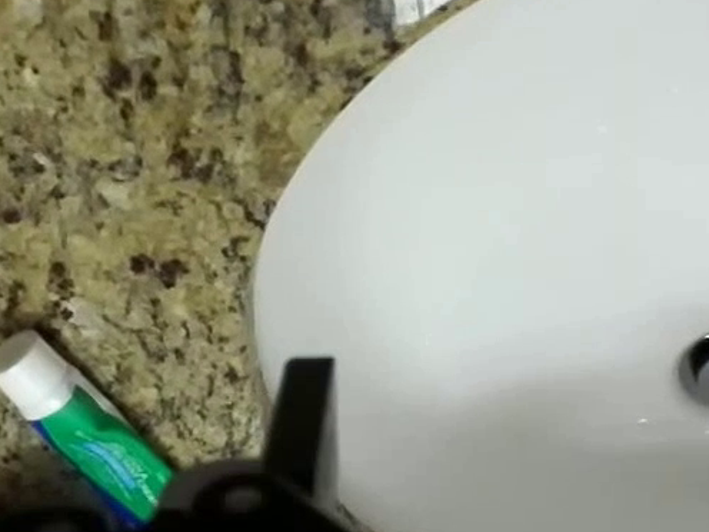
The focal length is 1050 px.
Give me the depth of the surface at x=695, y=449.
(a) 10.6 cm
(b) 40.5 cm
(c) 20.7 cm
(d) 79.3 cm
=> (b) 40.5 cm
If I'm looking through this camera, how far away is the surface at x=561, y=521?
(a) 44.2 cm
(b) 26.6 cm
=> (a) 44.2 cm
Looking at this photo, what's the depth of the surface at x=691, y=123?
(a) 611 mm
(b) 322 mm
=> (b) 322 mm
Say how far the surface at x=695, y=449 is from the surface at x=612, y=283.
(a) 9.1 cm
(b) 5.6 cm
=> (a) 9.1 cm
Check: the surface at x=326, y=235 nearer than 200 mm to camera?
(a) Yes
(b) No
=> (b) No
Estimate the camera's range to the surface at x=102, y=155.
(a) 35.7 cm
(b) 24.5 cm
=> (a) 35.7 cm
